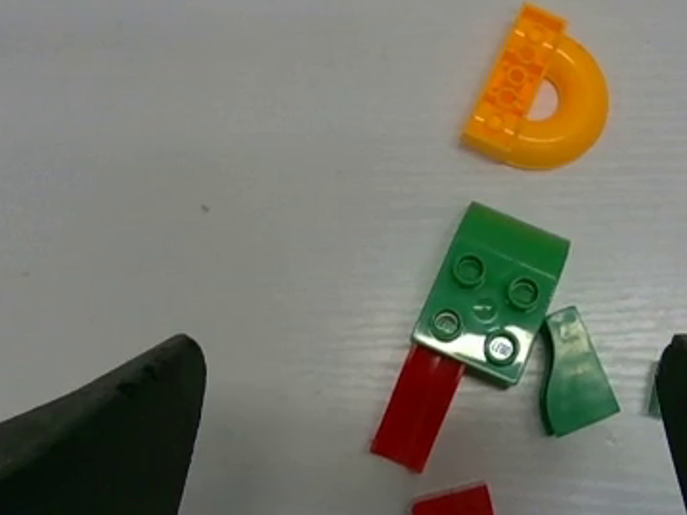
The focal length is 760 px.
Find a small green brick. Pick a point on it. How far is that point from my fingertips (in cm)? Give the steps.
Where the fingertips would meet: pixel (429, 353), depth ≈ 14.9 cm
Small green brick: pixel (483, 314), depth ≈ 19.9 cm
Ahead = object depth − fingertip depth = 19.9 − 14.9 = 5.0 cm
Right of the fingertips ≈ 1.3 cm
Down from the fingertips ≈ -0.2 cm
Total distance = √(ahead² + right² + down²) = √(5.0² + 1.3² + (-0.2)²) = 5.2 cm
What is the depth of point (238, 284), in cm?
21.9
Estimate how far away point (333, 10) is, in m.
0.239
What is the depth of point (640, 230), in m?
0.225
